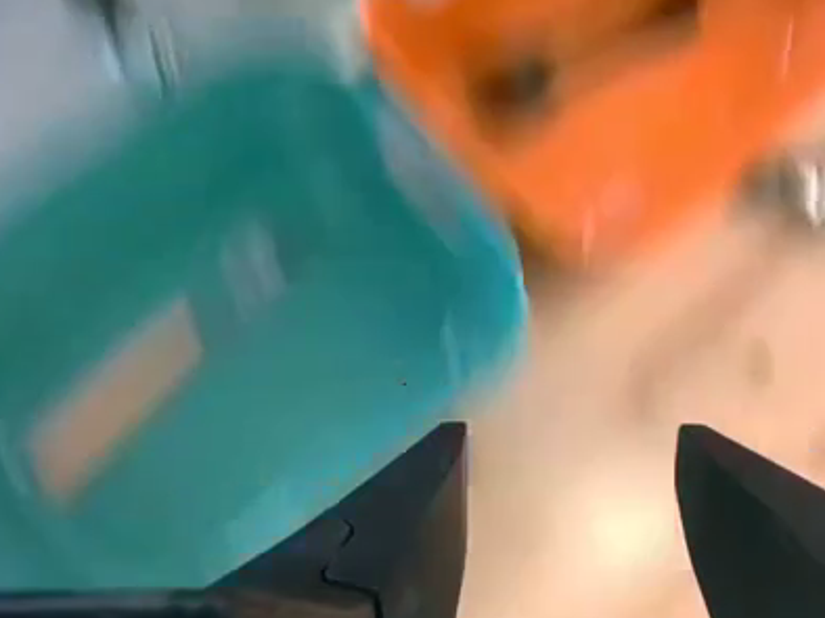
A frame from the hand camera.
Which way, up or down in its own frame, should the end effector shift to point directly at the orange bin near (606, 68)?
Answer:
up
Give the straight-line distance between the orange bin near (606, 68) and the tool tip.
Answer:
about 376 millimeters
